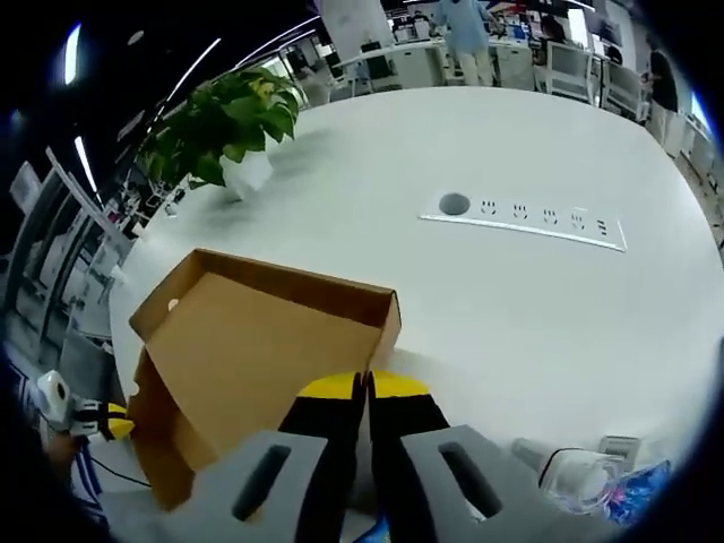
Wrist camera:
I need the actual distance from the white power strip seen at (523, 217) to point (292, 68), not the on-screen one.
589.0 cm.
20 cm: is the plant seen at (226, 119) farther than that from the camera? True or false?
True.
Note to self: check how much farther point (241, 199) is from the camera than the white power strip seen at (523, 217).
26.8 cm.
